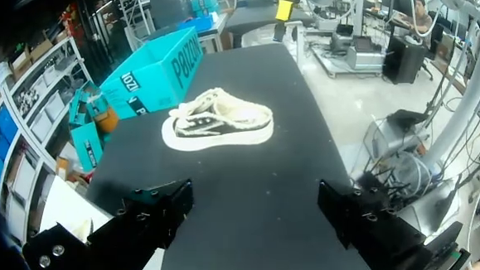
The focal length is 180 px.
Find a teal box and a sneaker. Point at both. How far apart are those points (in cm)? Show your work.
Teal box: at (151, 82), depth ≈ 43.6 cm
Sneaker: at (217, 119), depth ≈ 30.9 cm
Difference in the image plane ≈ 25.8 cm
Depth difference = 43.6 - 30.9 = 12.7 cm
Straight-line distance = √(difference in the image plane² + depth difference²) = √(25.8² + 12.7²) = 28.8 cm
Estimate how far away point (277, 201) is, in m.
0.275
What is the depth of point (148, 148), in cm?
39.9
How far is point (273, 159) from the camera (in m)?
0.337
